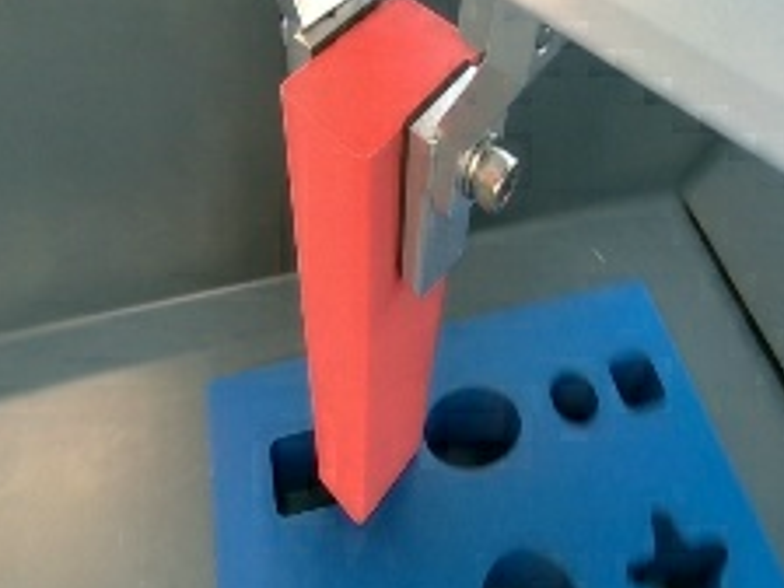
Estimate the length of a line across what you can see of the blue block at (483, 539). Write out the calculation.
True size ≈ 22.8 cm
Opposite edges: (219, 549), (758, 529)
Apparent size = sqrt((758 - 219)^2 + (549 - 529)^2) = 539 px
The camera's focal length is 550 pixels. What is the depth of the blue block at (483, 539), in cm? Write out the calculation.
Depth = focal length * true size / apparent size = 550 * 22.8 / 539 = 23.3 cm
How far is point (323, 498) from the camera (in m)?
0.278
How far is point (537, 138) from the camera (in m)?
0.342
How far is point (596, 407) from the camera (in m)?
0.257
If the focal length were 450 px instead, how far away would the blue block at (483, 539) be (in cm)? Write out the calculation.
Depth = focal length * true size / apparent size = 450 * 22.8 / 539 = 19.0 cm
